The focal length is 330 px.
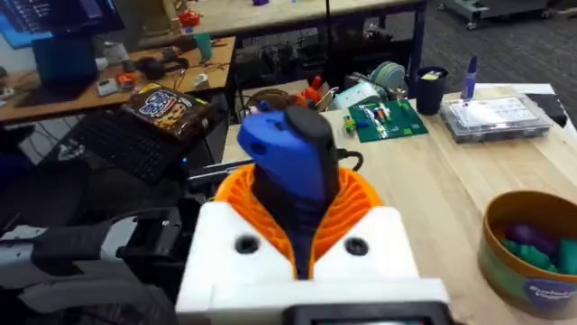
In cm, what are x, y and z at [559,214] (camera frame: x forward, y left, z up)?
(47.3, -38.4, -8.2)

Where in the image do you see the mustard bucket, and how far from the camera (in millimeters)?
(505, 270), 433 millimeters

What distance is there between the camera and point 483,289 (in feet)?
1.58

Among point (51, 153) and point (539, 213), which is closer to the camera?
point (539, 213)

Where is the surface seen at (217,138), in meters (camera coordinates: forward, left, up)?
(1.692, 0.384, 0.098)

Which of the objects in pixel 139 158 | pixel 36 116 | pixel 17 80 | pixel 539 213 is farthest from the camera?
pixel 17 80

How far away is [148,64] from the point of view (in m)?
1.54

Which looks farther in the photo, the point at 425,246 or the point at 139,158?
the point at 139,158

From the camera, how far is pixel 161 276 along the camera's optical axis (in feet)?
1.26

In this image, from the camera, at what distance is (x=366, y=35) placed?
238.4 cm

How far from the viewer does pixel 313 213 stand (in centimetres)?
15.7

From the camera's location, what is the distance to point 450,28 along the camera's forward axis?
354.4cm

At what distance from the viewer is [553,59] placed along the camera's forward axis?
2.71 meters

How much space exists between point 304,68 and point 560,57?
6.969ft

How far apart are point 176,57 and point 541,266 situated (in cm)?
168.3

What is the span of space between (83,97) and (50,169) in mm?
467

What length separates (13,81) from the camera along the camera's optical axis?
5.802 feet

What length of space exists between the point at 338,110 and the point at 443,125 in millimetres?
279

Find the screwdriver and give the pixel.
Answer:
[288,154]
